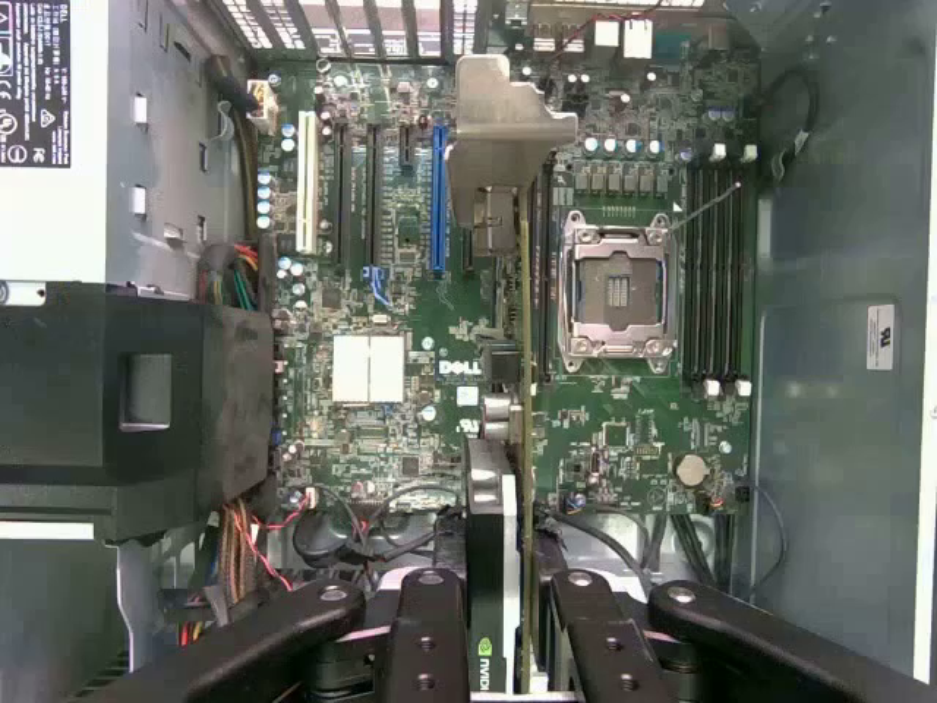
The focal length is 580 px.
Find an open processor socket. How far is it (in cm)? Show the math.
Location: (615, 287)
Endpoints: (616, 357), (619, 227)
Size in the image = sqrt((619 - 616)^2 + (357 - 227)^2) = 130 px
Actual size ≈ 8.3 cm
Depth = focal length * actual size / size in the image = 580 * 8.3 / 130 = 37.0 cm
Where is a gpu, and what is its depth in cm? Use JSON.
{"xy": [494, 542], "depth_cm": 12.9}
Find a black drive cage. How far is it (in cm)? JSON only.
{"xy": [132, 397], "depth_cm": 23.4}
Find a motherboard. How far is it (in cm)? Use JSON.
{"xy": [366, 440], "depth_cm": 36.8}
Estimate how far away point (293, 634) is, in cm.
8.6
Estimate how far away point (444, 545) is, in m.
0.13
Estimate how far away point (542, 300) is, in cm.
36.8
